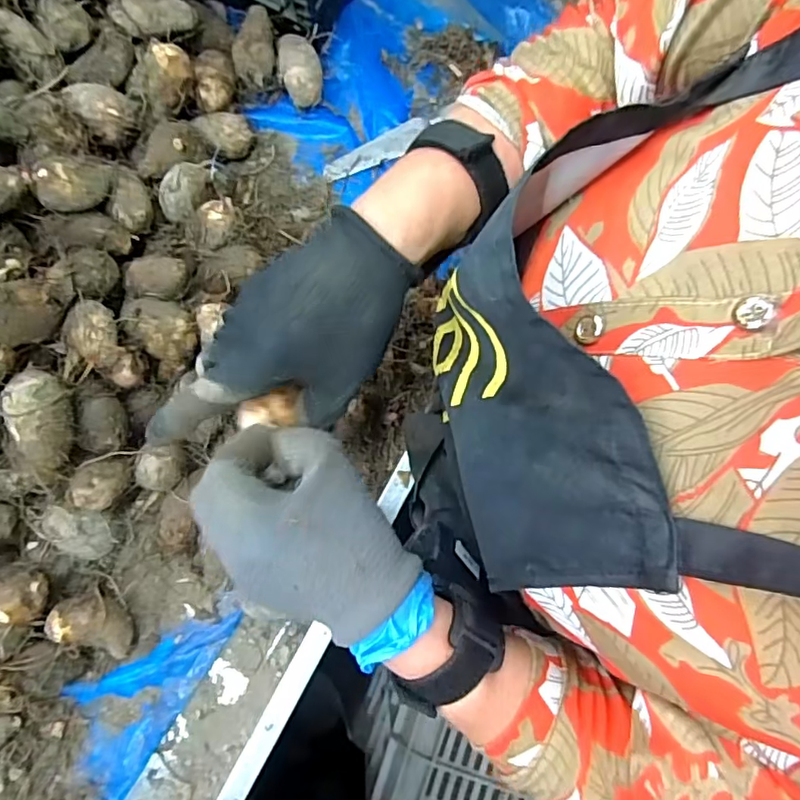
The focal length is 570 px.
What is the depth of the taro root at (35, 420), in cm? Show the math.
Endpoints: (29, 367), (46, 486)
Actual size ≈ 8.3 cm
Size in pixels = √((46 − 29)² + (486 − 367)²) = 120 px
Depth = focal length × actual size ÷ size in pixels = 570 × 8.3 ÷ 120 = 39.4 cm
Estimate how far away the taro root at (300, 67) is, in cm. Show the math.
Endpoints: (298, 34), (302, 109)
Actual size ≈ 7.0 cm
Size in pixels = √((302 − 298)² + (109 − 34)²) = 75 px
Depth = focal length × actual size ÷ size in pixels = 570 × 7.0 ÷ 75 = 53.2 cm
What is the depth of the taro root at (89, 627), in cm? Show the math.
Endpoints: (48, 613), (135, 635)
Actual size ≈ 7.2 cm
Size in pixels = √((135 − 48)² + (635 − 613)²) = 90 px
Depth = focal length × actual size ÷ size in pixels = 570 × 7.2 ÷ 90 = 45.6 cm
